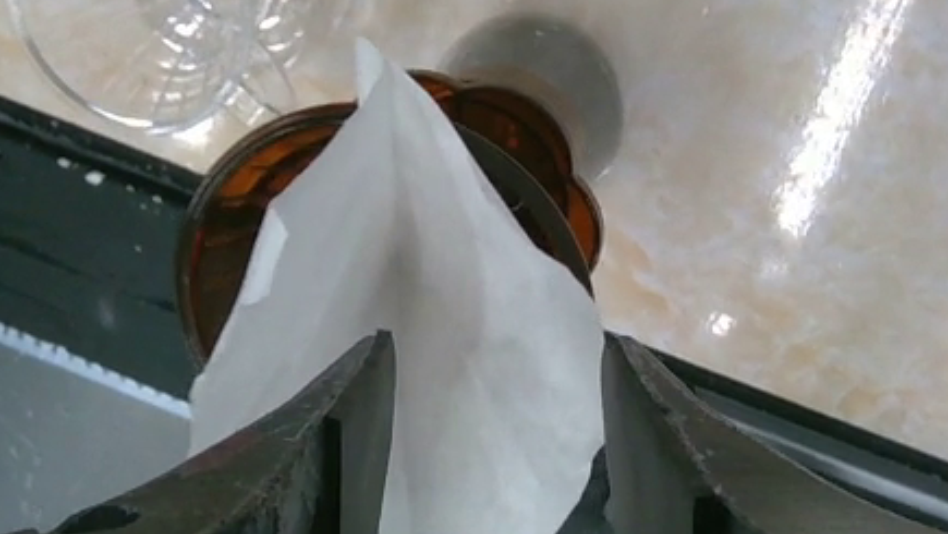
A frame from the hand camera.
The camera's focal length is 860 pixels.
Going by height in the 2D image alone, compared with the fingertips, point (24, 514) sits lower.
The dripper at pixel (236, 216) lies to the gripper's left.
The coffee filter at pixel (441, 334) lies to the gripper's left.
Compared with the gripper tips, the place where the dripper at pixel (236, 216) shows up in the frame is higher.
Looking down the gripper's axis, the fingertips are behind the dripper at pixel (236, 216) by 0.057 m.
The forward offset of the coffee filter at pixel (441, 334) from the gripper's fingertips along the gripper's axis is 0.017 m.
